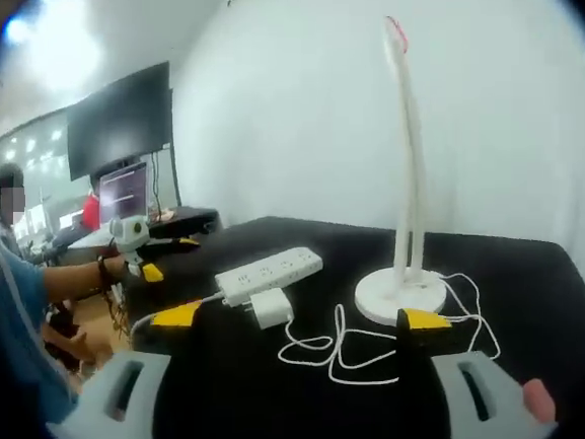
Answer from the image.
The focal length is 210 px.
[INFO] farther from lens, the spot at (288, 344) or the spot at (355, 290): spot at (355, 290)
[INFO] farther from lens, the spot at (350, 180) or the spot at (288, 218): spot at (288, 218)
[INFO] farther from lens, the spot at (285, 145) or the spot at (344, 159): spot at (285, 145)
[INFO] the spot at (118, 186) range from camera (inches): 28.1
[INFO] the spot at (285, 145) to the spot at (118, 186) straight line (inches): 30.8
